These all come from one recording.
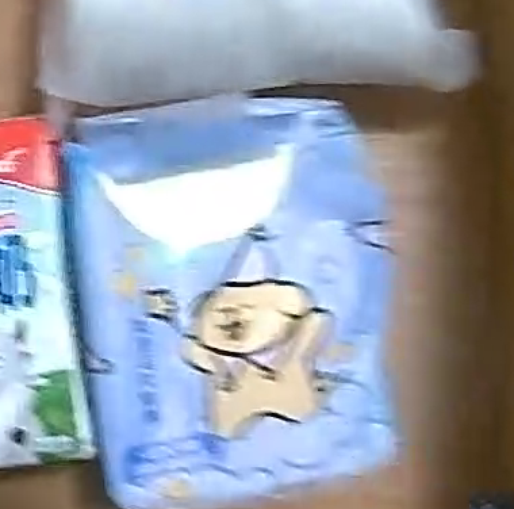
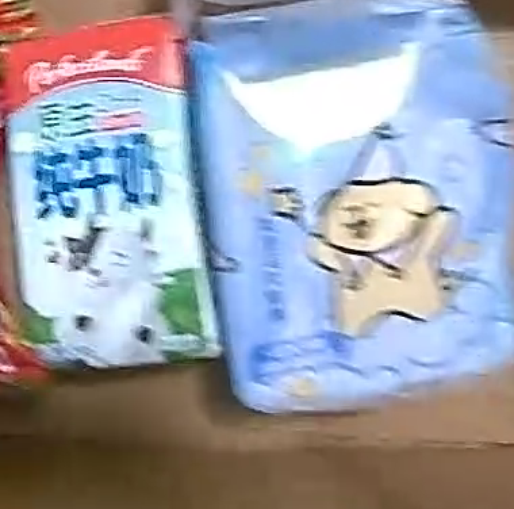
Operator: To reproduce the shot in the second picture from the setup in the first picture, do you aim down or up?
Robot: Down
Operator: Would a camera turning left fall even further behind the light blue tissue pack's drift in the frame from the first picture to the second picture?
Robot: Yes
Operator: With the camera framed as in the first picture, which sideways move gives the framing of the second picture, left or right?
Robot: Left
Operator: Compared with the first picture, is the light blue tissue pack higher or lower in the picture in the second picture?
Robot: Higher
